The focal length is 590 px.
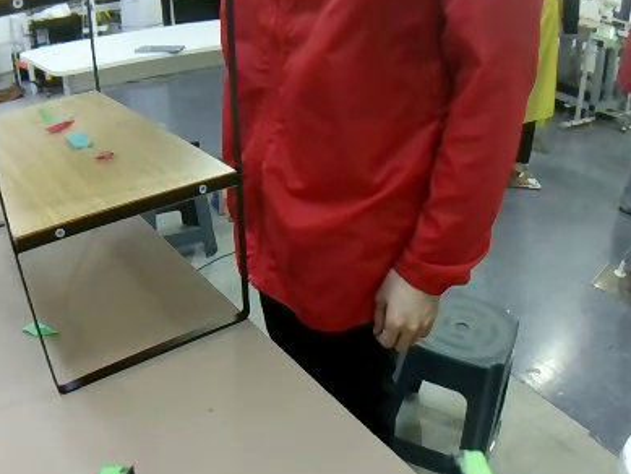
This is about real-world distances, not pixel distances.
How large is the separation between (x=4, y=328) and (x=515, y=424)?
140.8cm

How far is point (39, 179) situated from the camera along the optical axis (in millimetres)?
509

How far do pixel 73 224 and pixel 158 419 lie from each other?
7.03 inches

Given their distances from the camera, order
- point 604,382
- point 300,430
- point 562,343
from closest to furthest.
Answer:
point 300,430 → point 604,382 → point 562,343

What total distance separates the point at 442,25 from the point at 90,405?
506 mm

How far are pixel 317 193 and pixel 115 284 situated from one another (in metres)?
0.256

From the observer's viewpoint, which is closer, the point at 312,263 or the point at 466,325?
the point at 312,263

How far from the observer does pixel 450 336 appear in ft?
4.132

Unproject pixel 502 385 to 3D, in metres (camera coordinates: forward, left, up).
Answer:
(1.293, -0.441, -0.337)

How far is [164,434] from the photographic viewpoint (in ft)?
1.486

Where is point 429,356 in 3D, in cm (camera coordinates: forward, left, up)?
(122.5, -24.7, -25.2)

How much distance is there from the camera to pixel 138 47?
6.445ft

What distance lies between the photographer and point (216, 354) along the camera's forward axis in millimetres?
545

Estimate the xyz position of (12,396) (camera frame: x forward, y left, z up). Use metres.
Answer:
(0.476, 0.281, -0.143)

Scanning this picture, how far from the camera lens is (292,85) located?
652 mm

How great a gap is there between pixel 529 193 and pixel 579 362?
1.323 m

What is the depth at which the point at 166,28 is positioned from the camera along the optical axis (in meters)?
2.369

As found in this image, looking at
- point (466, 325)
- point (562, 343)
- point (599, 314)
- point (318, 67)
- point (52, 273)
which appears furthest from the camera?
point (599, 314)

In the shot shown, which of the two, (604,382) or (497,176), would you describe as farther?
(604,382)

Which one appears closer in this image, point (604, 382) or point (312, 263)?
point (312, 263)

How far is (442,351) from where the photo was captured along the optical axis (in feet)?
3.986

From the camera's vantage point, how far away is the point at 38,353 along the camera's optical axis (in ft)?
1.744

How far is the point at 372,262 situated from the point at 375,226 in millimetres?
49
